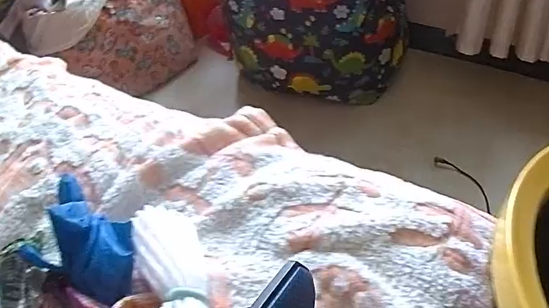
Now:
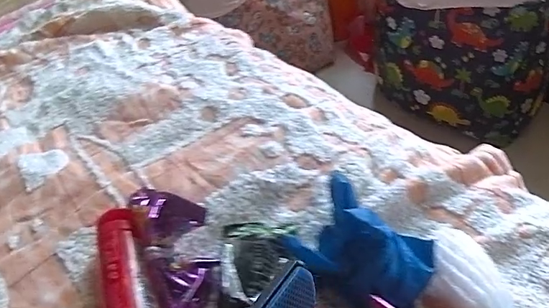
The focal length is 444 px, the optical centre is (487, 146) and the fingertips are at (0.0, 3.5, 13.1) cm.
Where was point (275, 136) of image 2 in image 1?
[41, 151]
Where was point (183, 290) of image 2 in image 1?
out of view
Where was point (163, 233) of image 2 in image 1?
out of view
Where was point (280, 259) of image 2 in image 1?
[27, 268]
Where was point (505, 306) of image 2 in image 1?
[183, 283]
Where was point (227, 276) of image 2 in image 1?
out of view
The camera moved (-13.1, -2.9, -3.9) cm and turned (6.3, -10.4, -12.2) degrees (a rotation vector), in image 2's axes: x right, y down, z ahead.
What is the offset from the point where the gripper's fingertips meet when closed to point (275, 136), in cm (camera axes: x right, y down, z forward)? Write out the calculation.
Same point in image 1: (41, 151)
Lens distortion: too large to triangulate
Estimated depth ≈ 30.0 cm
Right of the camera ≈ -15.6 cm
Down from the camera ≈ -0.8 cm
Offset = (right, down, depth) - fingertips = (-15.6, -0.8, 30.0) - (0.0, 3.5, 13.1) = (-15.6, -4.3, 16.9) cm
Between the fingers? no
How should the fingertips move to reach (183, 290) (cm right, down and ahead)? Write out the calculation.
Same point in image 1: out of view, so can't triangulate
Estimated depth ≈ 17.9 cm
Right of the camera ≈ -15.6 cm
Down from the camera ≈ 7.4 cm
Offset = (right, down, depth) - fingertips = (-15.6, 7.4, 17.9) - (0.0, 3.5, 13.1) = (-15.6, 3.9, 4.8) cm
Between the fingers? no
